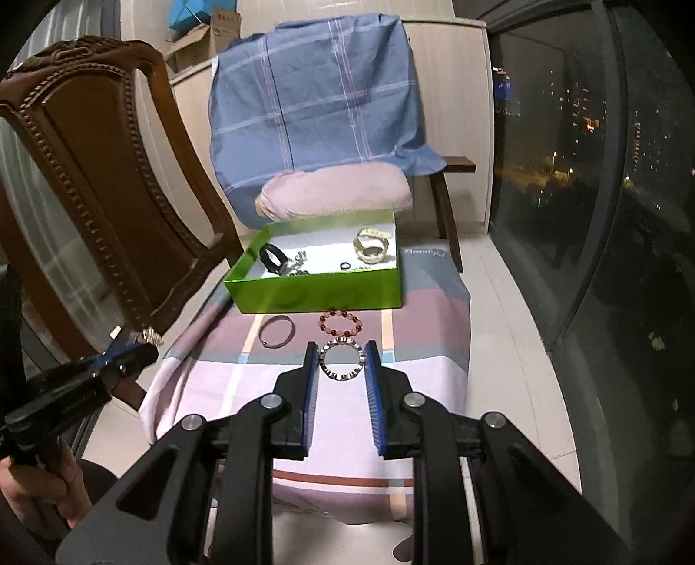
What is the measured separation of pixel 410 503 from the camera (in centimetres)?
18.5

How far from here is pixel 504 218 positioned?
1.098m

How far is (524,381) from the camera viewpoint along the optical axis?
0.644 m

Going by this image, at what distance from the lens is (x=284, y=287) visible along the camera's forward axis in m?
0.392

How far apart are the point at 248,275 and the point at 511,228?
3.703ft

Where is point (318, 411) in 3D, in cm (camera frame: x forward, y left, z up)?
(28.4, 2.9, -14.9)

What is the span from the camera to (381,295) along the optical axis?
37.8 cm

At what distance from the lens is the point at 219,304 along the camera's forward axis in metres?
0.438

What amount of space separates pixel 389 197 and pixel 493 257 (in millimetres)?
850

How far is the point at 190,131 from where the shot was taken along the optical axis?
43.84 inches

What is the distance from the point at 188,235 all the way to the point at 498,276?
1.135 meters

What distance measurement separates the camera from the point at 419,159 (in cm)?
92.8

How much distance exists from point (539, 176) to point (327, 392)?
994 mm

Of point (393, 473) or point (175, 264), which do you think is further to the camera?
point (175, 264)

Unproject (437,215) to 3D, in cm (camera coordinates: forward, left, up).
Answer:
(120.0, -45.0, 32.2)

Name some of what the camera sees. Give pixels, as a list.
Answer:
- silver link bracelet (341,359)

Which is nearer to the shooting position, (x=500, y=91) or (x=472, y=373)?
(x=472, y=373)

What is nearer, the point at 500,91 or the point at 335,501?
the point at 335,501
